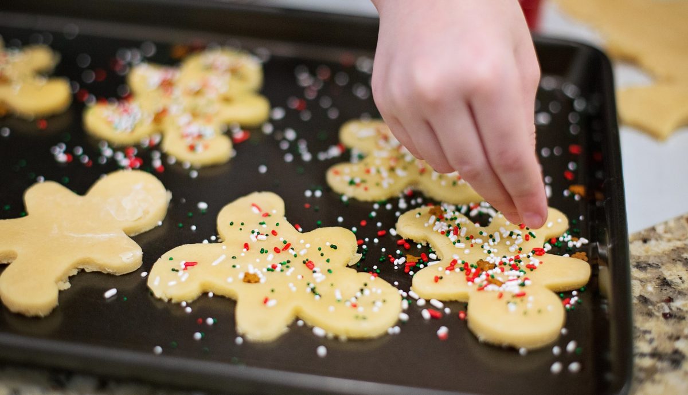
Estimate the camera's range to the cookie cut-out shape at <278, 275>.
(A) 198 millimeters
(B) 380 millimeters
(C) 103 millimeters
B
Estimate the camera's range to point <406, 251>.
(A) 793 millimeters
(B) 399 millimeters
B
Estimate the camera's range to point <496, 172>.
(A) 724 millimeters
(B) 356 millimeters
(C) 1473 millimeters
B
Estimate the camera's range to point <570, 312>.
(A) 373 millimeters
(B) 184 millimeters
A
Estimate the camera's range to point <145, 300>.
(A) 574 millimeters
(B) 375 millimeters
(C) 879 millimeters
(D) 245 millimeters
B
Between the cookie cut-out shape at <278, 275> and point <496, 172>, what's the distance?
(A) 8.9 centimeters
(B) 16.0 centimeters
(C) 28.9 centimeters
A
